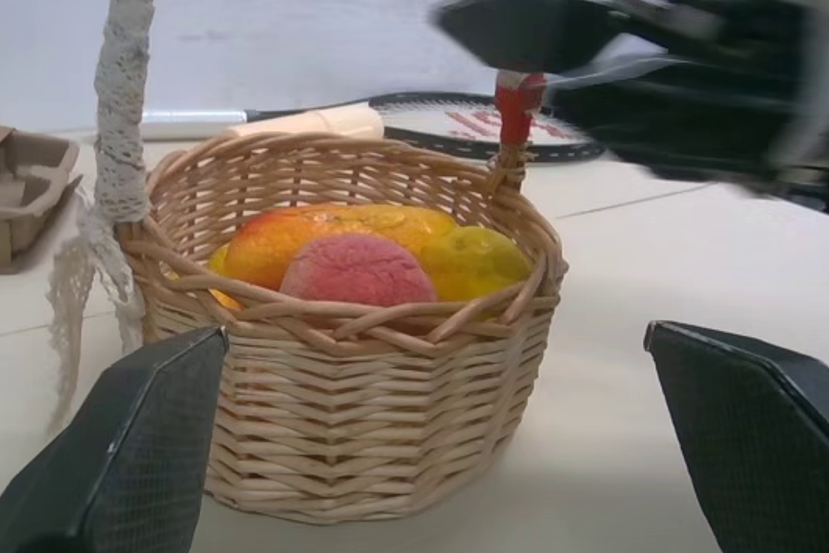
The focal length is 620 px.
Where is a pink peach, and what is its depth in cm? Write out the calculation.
Position in the image: (356, 272)
Edges: (293, 262), (427, 275)
Size in the image = √((427 - 293)² + (275 - 262)²) = 135 px
True size ≈ 5.0 cm
Distance from the camera = focal length · true size / size in the image = 620 · 5.0 / 135 = 23.0 cm
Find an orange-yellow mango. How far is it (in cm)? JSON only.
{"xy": [288, 236], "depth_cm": 28.8}
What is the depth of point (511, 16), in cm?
21.5
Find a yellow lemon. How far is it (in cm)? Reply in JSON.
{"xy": [476, 255], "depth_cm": 28.1}
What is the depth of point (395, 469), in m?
0.24
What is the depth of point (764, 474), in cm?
7.2
